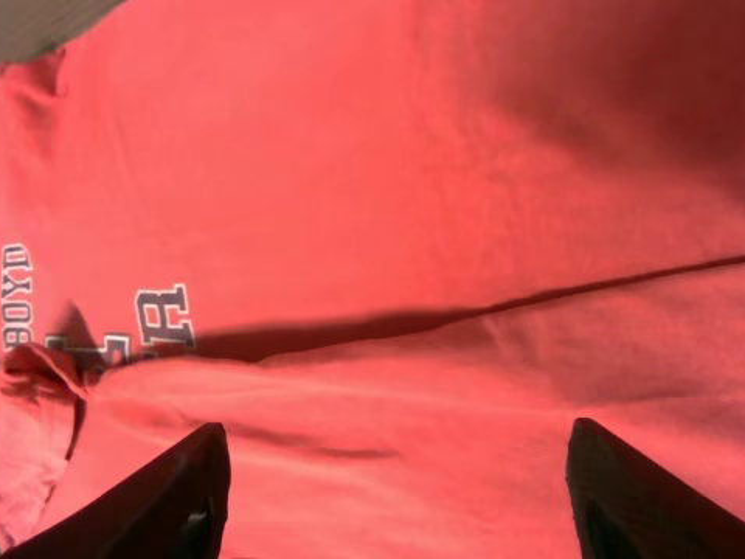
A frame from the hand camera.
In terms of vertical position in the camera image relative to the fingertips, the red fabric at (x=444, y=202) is further up.
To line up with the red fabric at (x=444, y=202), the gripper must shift right.
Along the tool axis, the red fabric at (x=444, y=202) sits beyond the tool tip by 5.1 inches.
